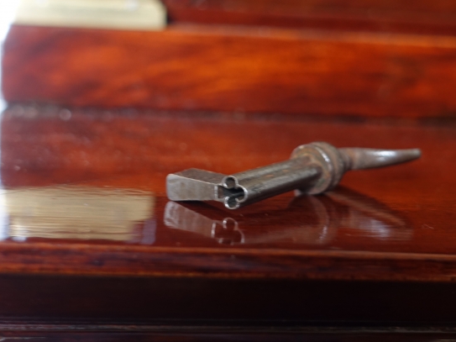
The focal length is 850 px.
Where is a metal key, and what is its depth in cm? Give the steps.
Position in the image: (282, 175)
Opposite edges: (169, 195), (418, 149)
Size in the image = sqrt((418 - 169)^2 + (195 - 149)^2) = 253 px
Real size ≈ 5.8 cm
Distance = focal length * real size / size in the image = 850 * 5.8 / 253 = 19.5 cm
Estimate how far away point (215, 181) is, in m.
0.188
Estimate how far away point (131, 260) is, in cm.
16.6
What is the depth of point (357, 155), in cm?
21.3
